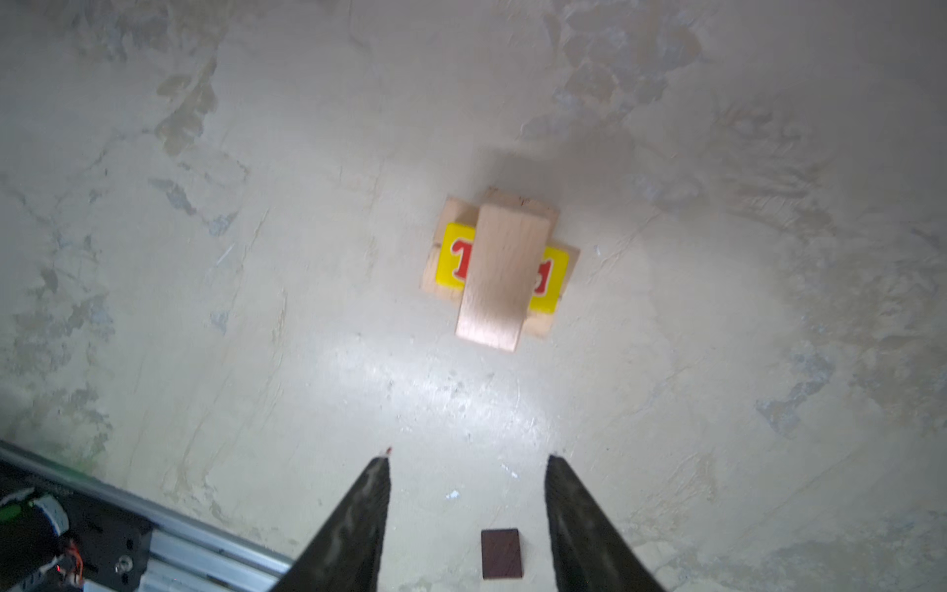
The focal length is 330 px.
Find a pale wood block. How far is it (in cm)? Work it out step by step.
Pixel: (511, 237)
Edge pixels: (487, 345), (517, 209)
Size in the image = sqrt((517 - 487)^2 + (345 - 209)^2) = 139 px
Real size: about 5.8 cm
Distance from the camera = focal length * real size / size in the image = 330 * 5.8 / 139 = 13.8 cm
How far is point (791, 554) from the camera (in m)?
0.241
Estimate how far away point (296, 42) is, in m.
0.229
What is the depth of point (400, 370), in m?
0.254
